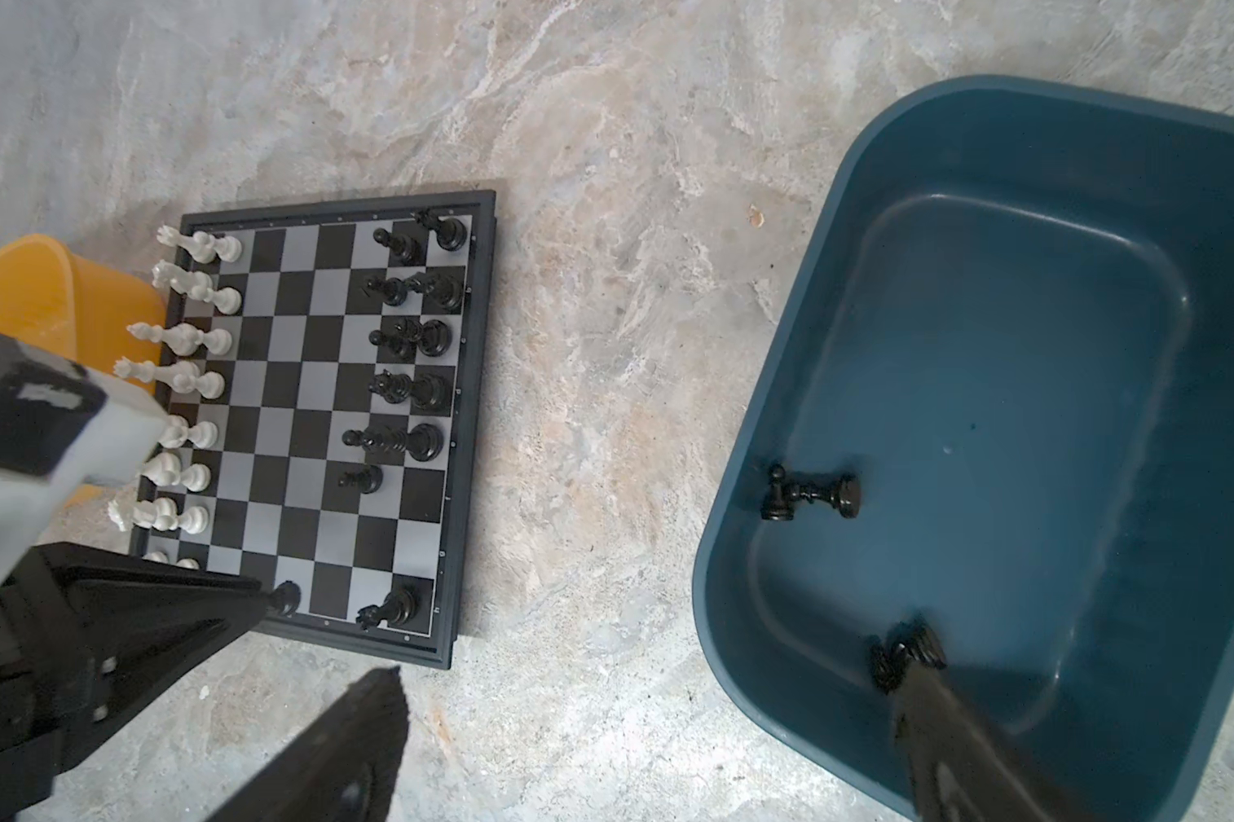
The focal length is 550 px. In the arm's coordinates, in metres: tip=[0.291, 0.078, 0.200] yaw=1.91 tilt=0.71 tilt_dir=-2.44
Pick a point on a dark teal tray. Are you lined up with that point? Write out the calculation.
Dark teal tray: at (1076, 311)
Spot straight below the gripper: (753, 570)
Error right in the image ≈ 0.148 m
Error up in the image ≈ 0.109 m
Image right, in the arm's axes = (cos(yaw), sin(yaw)) = (cos(1.91), sin(1.91)) = (-0.333, 0.943)
Image up, in the arm's axes = (-sin(yaw), cos(yaw)) = (-0.943, -0.333)
Move = error right × image right + error up × image up = 0.148 × (-0.333, 0.943) + 0.109 × (-0.943, -0.333) = (-0.152, 0.103) m
New position = tip + move = (0.291, 0.078) + (-0.152, 0.103) = (0.139, 0.181) m
Distance to move = √((-0.152)² + 0.103²) = 0.184 m
Lined up (within 0.02 m)? 0.184 ≥ 0.02, so no
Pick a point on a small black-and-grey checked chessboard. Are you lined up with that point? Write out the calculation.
Small black-and-grey checked chessboard: at (293, 528)
Spot straight below the gripper: (753, 570)
Error right in the image ≈ -0.268 m
Error up in the image ≈ 0.018 m
Image right, in the arm's axes = (cos(yaw), sin(yaw)) = (cos(1.91), sin(1.91)) = (-0.333, 0.943)
Image up, in the arm's axes = (-sin(yaw), cos(yaw)) = (-0.943, -0.333)
Move = error right × image right + error up × image up = -0.268 × (-0.333, 0.943) + 0.018 × (-0.943, -0.333) = (0.072, -0.259) m
New position = tip + move = (0.291, 0.078) + (0.072, -0.259) = (0.363, -0.181) m
Distance to move = √(0.072² + (-0.259)²) = 0.269 m
Lined up (within 0.02 m)? 0.269 ≥ 0.02, so no
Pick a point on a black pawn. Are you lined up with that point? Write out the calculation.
Black pawn: at (451, 230)
Spot straight below the gripper: (753, 570)
Error right in the image ≈ -0.163 m
Error up in the image ≈ 0.175 m
Image right, in the arm's axes = (cos(yaw), sin(yaw)) = (cos(1.91), sin(1.91)) = (-0.333, 0.943)
Image up, in the arm's axes = (-sin(yaw), cos(yaw)) = (-0.943, -0.333)
Move = error right × image right + error up × image up = -0.163 × (-0.333, 0.943) + 0.175 × (-0.943, -0.333) = (-0.111, -0.212) m
New position = tip + move = (0.291, 0.078) + (-0.111, -0.212) = (0.180, -0.134) m
Distance to move = √((-0.111)² + (-0.212)²) = 0.239 m
Lined up (within 0.02 m)? 0.239 ≥ 0.02, so no
